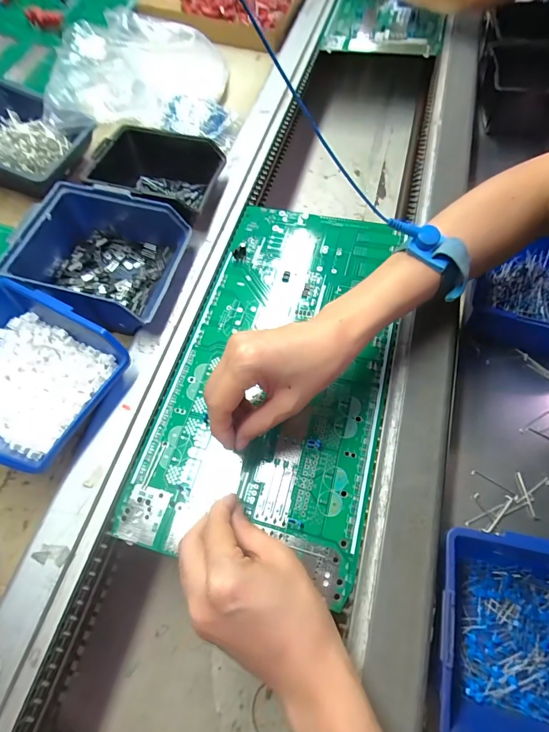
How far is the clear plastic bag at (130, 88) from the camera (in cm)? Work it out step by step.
Edges: (45, 88), (239, 120)
Real size ≈ 26.3 cm
Apparent size = √((239 - 45)² + (120 - 88)²) = 197 px
Focal length ≈ 370 px
Distance from the camera = focal length · real size / apparent size = 370 · 26.3 / 197 = 49.4 cm
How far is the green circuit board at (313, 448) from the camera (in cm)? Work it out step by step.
Edges: (283, 210), (168, 556)
Real size ≈ 33.7 cm
Apparent size = √((283 - 168)² + (556 - 210)²) = 365 px
Distance from the camera = focal length · real size / apparent size = 370 · 33.7 / 365 = 34.2 cm
